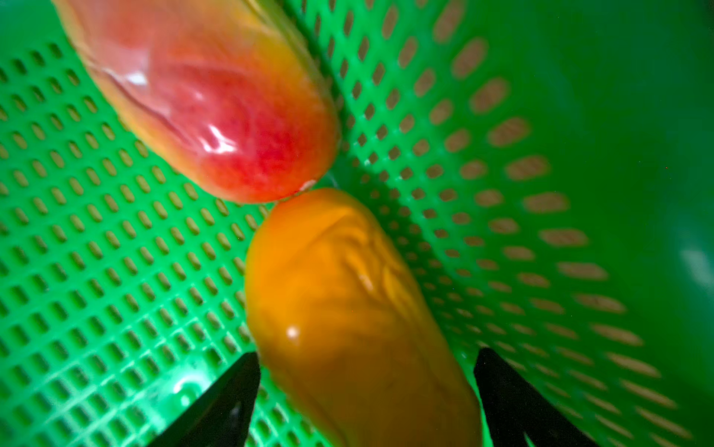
Vertically, in the gripper's view, how far is the orange mango at (348, 294) from the jaws' center line? Around 0.031 m up, I think.
How far sideways must you move the gripper to be aligned with the orange mango at (348, 294)? 0.005 m left to line up with the orange mango at (348, 294).
Could you estimate how far the orange mango at (348, 294) is from the camera? 0.082 m or so.
